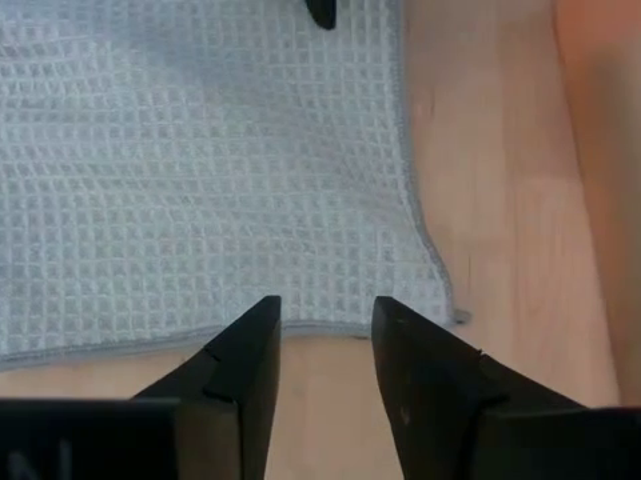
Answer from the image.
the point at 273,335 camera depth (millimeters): 85
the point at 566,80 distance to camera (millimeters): 237
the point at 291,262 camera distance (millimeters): 191
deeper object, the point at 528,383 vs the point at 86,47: point at 86,47
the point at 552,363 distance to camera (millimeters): 207
